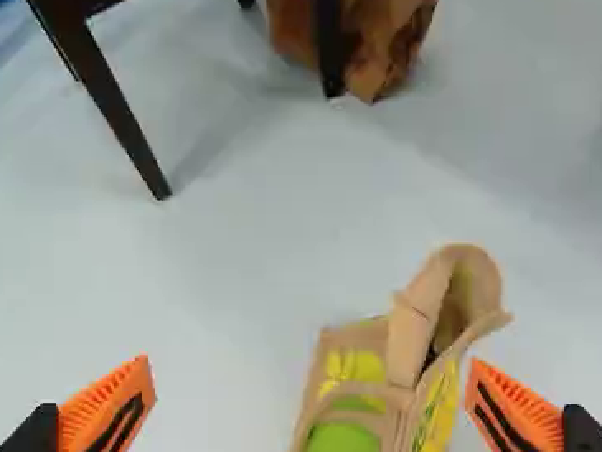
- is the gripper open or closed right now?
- it's open
- What's the front-to-back distance from point (20, 141) to point (538, 10), relative to the camera?
- 20.0 cm
- Which would the camera see as farther away: the floor @ (180, 253) or point (465, 20)?
- point (465, 20)
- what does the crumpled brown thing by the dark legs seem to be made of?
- looks like brown paper
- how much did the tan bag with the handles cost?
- can't tell from the photo
